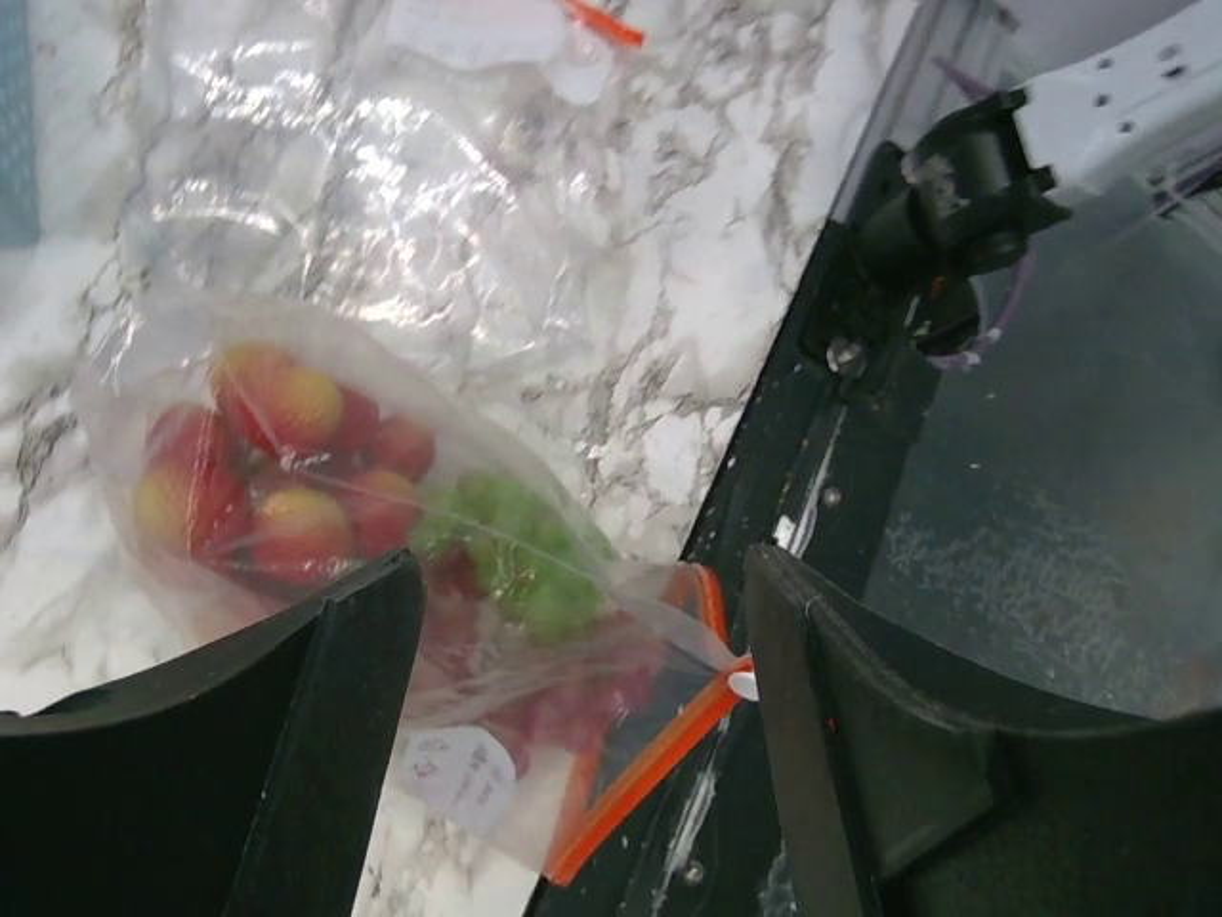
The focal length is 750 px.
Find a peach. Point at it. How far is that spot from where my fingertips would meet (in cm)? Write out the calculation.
Where the fingertips would meet: at (581, 562), depth ≈ 14.9 cm
Peach: at (302, 545), depth ≈ 28.2 cm
Ahead = object depth − fingertip depth = 28.2 − 14.9 = 13.3 cm
Right of the fingertips ≈ -11.2 cm
Down from the fingertips ≈ 1.0 cm
Total distance = √(ahead² + right² + down²) = √(13.3² + (-11.2)² + 1.0²) = 17.4 cm
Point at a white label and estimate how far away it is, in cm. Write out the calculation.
Location: (461, 33)
Edges: (388, 35), (566, 35)
Apparent span = 566 − 388 = 178 px
Physical span ≈ 10.5 cm
Depth = focal length × physical span ÷ apparent span = 750 × 10.5 ÷ 178 = 44.2 cm
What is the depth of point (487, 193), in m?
0.441
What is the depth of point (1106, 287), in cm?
63.7
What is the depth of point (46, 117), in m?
0.361
